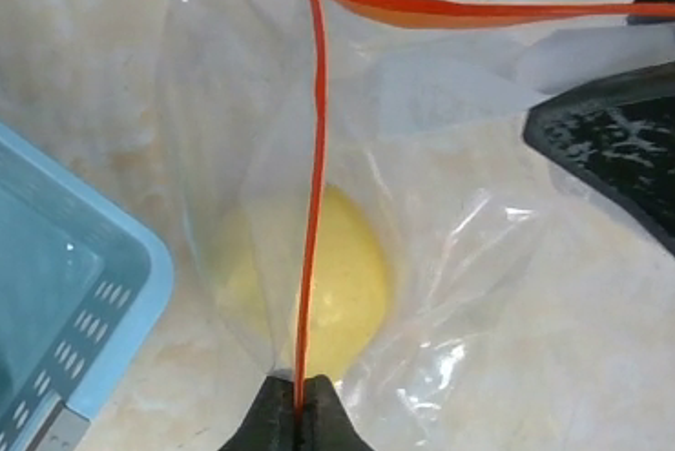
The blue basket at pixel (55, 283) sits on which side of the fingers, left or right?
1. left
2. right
1. left
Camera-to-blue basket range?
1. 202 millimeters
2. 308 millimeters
2. 308 millimeters
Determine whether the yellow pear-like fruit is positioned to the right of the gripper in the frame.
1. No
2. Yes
2. Yes
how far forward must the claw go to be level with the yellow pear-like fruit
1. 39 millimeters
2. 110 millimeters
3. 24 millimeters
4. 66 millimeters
2. 110 millimeters
